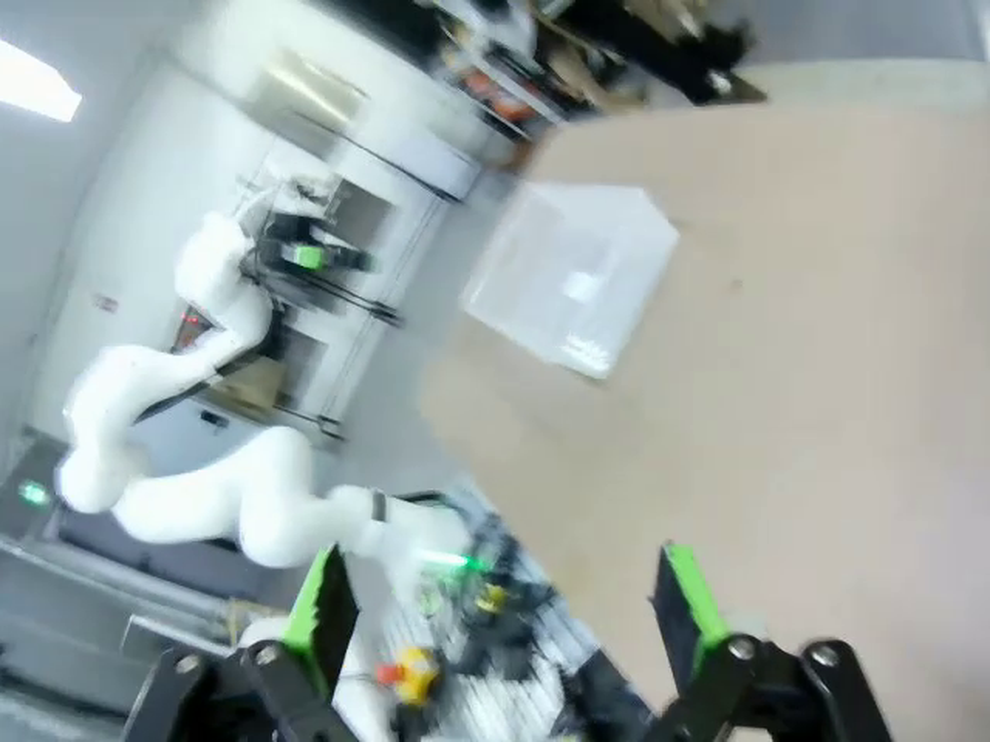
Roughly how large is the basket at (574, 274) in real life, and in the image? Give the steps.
Real span ≈ 21.3 cm
Edge pixels: (527, 350), (614, 186)
Span in pixels = sqrt((614 - 527)^2 + (350 - 186)^2) = 186 px
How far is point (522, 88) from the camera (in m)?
2.667
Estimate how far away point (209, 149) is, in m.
3.127
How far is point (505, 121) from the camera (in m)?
3.170
